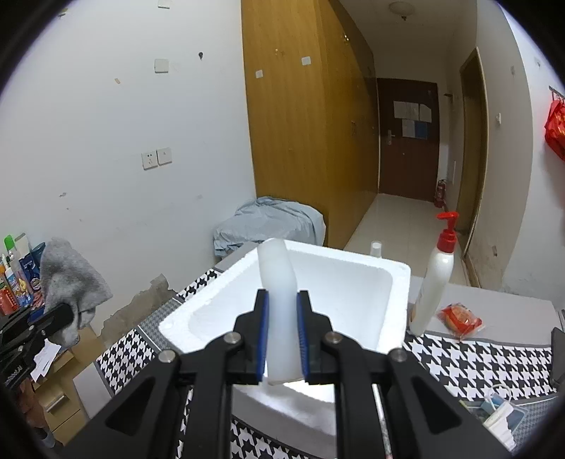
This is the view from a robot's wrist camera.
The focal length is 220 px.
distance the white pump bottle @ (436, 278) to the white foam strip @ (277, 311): 24 cm.
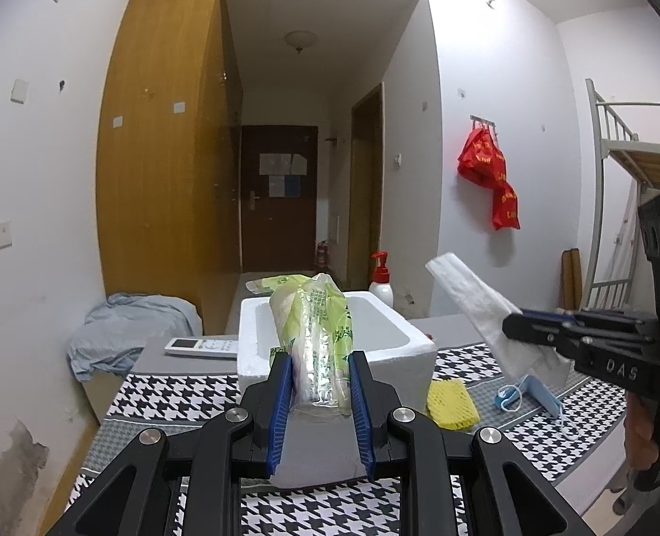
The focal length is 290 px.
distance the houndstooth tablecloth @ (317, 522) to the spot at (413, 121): 196 cm.
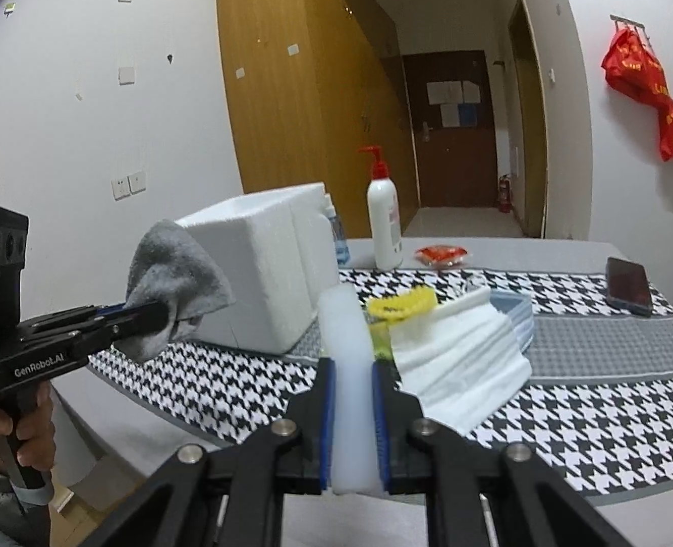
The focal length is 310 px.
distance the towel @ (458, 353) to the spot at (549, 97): 196 cm.
